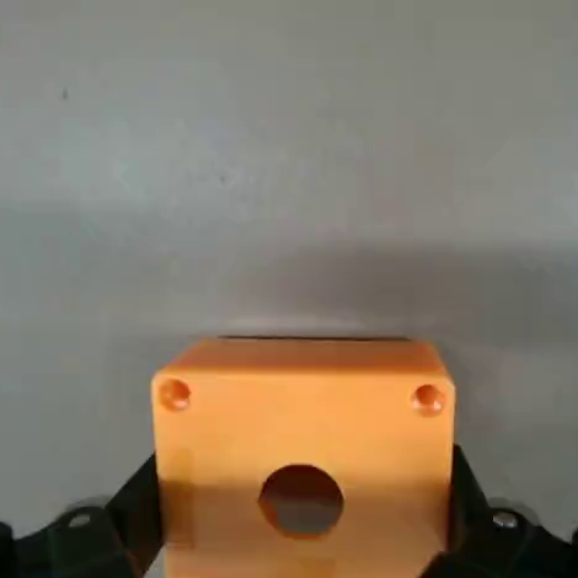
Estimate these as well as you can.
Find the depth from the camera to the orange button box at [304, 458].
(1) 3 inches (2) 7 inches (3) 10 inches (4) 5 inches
(4)
